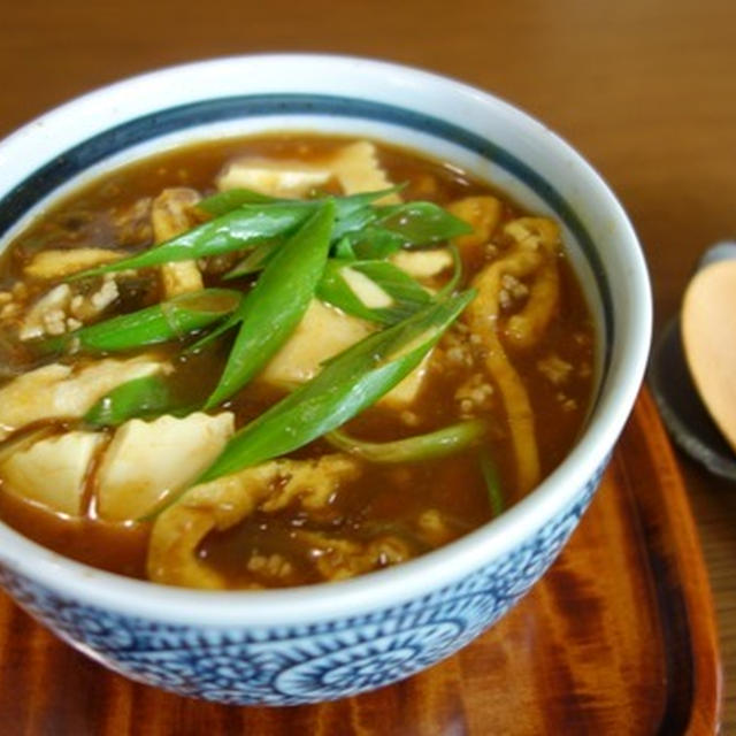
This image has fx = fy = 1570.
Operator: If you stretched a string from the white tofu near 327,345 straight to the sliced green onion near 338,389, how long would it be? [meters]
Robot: 0.024
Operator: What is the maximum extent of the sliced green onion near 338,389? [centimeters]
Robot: 7.1
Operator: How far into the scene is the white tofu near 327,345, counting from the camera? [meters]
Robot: 0.354
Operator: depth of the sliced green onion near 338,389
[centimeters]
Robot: 33.2
